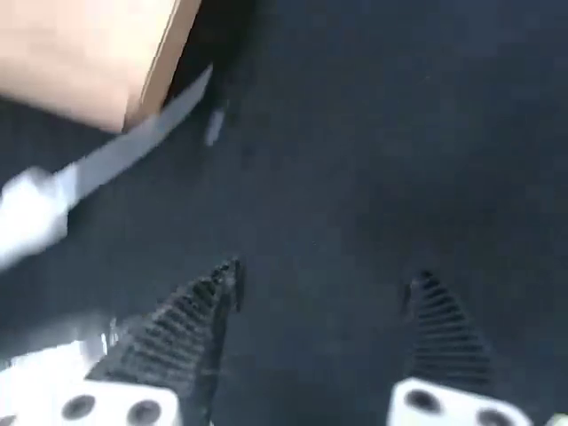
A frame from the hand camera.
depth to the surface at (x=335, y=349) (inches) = 9
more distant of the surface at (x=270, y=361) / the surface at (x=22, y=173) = surface at (x=270, y=361)
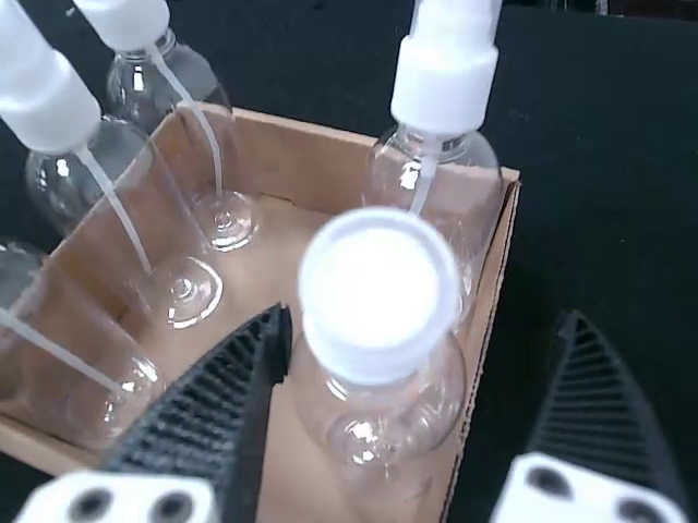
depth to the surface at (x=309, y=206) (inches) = 10
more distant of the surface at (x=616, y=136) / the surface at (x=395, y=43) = surface at (x=395, y=43)
